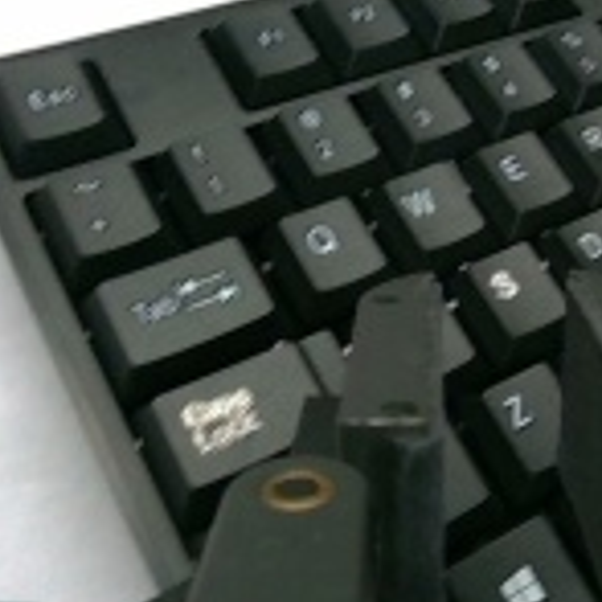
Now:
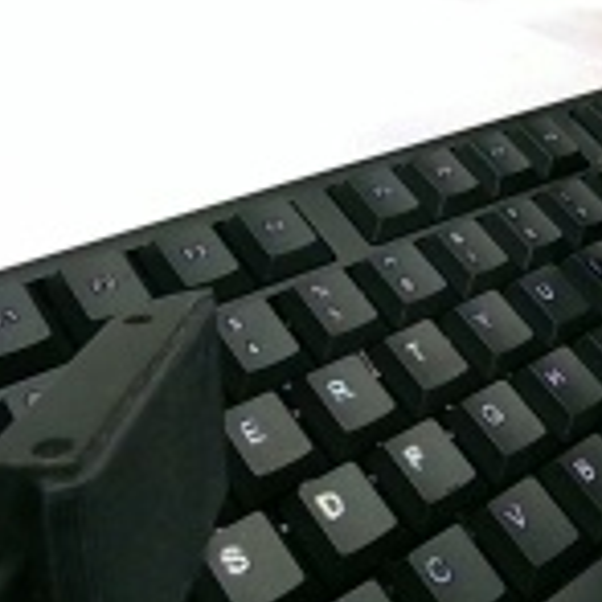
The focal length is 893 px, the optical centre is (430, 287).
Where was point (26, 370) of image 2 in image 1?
[298, 90]
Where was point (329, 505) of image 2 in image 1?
[590, 246]
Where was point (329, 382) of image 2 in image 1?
[585, 131]
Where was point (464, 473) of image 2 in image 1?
out of view
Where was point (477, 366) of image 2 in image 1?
out of view
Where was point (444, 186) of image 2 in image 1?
out of view
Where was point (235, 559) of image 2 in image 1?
[504, 284]
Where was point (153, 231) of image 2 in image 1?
out of view
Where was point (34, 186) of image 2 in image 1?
out of view
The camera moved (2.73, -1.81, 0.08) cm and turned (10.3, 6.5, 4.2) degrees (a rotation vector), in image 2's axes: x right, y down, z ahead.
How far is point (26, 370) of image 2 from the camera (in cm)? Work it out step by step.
Match in image 1: (298, 90)
Lens distortion: small
With the camera's turn undone = (298, 90) rotated by (-10.3, -6.5, -4.2) degrees = (188, 265)
Parallax in x = 188 − 26 = 162 px
Pixels from centre = 188 − 430 = -242 px
Depth = (focal length × move right − pixels from centre × move ahead) / parallax = (893 × 2.73 − (-242) × 0.08) / 162 = (2437.89 − (-19.36)) / 162 = 2457.25 / 162 = 15.2 cm
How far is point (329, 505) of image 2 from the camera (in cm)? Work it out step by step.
Match in image 1: (590, 246)
Lens distortion: small
With the camera's turn undone = (590, 246) rotated by (-10.3, -6.5, -4.2) degrees = (490, 399)
Parallax in x = 490 − 329 = 161 px
Pixels from centre = 490 − 430 = 60 px
Depth = (focal length × move right − pixels from centre × move ahead) / parallax = (893 × 2.73 − 60 × 0.08) / 161 = (2437.89 − 4.8) / 161 = 2433.09 / 161 = 15.1 cm
